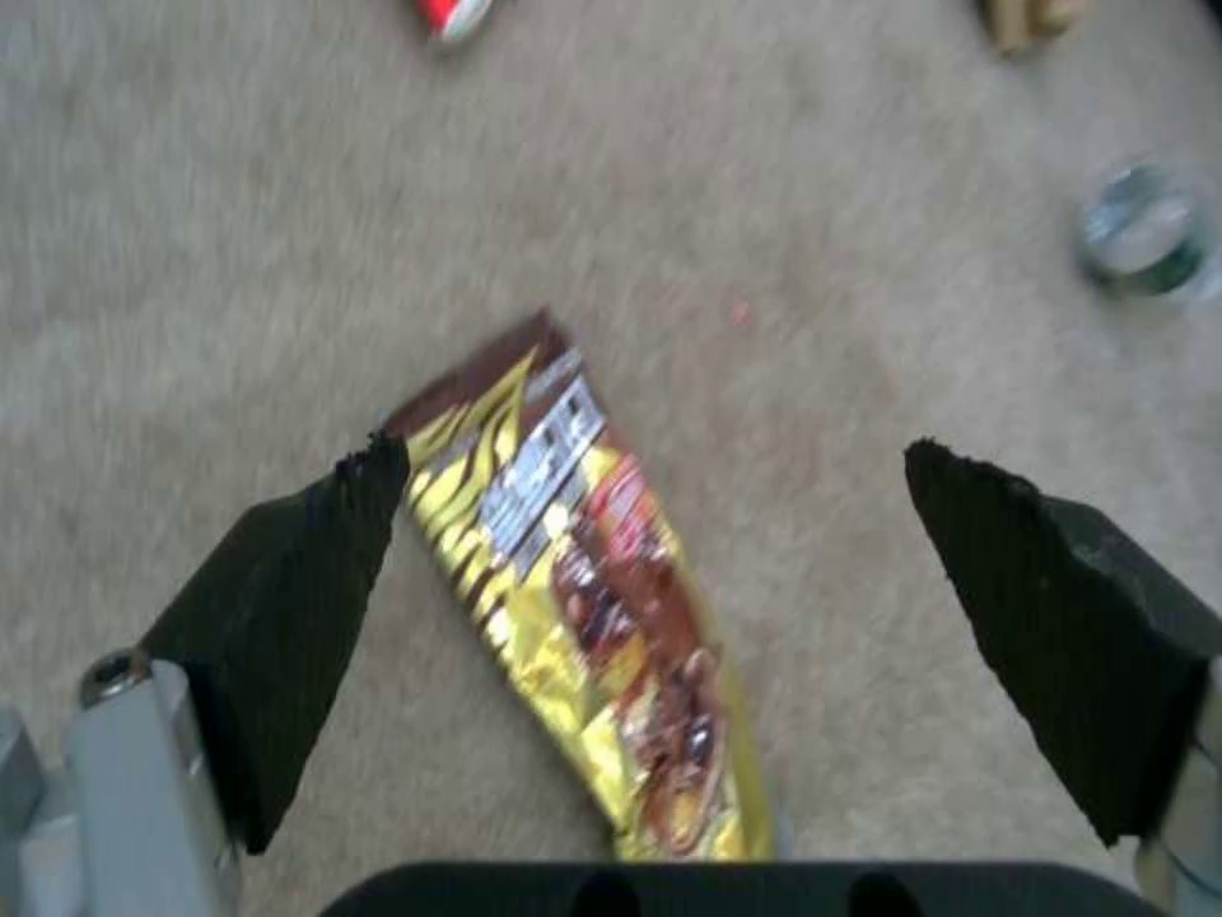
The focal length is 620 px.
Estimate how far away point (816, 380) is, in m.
0.288
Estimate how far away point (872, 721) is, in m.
0.246
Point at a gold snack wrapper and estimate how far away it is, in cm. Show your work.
Position in the image: (536, 511)
Edge pixels: (505, 667), (688, 567)
Size in the image = sqrt((688 - 505)**2 + (667 - 567)**2) = 209 px
Actual size ~ 6.8 cm
Distance = focal length * actual size / size in the image = 620 * 6.8 / 209 = 20.2 cm
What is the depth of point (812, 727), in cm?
23.2
